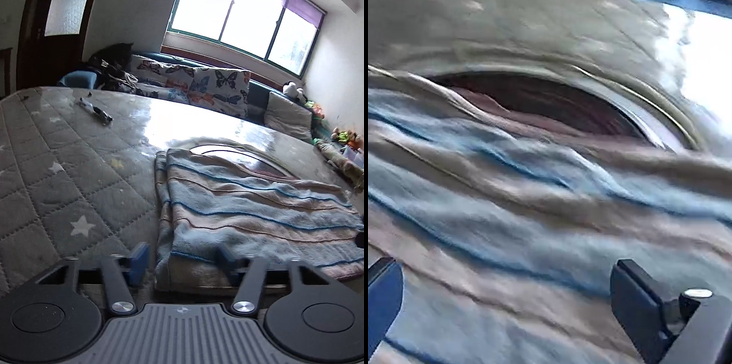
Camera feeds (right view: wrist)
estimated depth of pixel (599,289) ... 23.2 cm
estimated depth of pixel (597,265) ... 24.1 cm
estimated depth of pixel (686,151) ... 33.1 cm
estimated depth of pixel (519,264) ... 24.4 cm
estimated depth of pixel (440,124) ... 32.4 cm
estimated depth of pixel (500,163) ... 29.3 cm
